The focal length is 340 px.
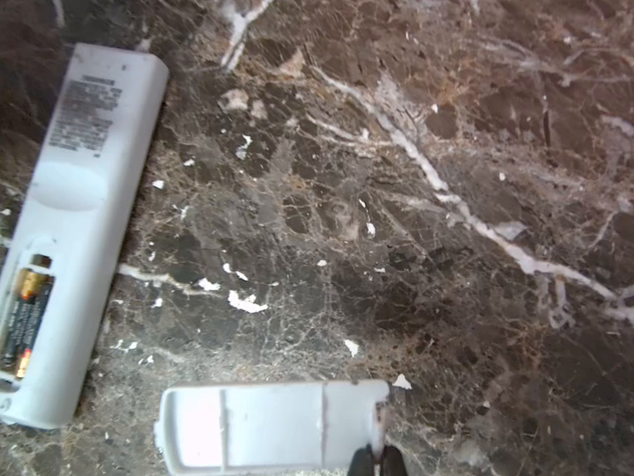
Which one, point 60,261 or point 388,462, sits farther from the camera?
point 60,261

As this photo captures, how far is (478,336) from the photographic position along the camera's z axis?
14.3 centimetres

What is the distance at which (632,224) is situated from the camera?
0.436 feet

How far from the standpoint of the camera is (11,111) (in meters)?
0.242

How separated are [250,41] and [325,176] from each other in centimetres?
8.6

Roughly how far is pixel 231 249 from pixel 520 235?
143 mm

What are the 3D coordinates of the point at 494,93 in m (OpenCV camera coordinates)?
(0.088, -0.066, 0.162)

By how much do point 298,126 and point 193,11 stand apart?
94 mm

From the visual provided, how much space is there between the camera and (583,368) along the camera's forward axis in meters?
0.128

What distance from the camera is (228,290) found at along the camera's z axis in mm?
182

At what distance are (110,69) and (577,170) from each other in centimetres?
23.7

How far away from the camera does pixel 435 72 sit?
0.172 metres

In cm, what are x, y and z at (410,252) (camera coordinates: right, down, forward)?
(4.6, 0.7, 15.9)

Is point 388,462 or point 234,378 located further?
point 234,378

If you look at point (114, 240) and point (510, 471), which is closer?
point (510, 471)

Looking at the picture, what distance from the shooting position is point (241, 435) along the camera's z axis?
0.315 ft

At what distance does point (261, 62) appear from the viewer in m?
0.201

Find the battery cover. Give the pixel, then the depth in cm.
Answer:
(271, 426), 9.5 cm
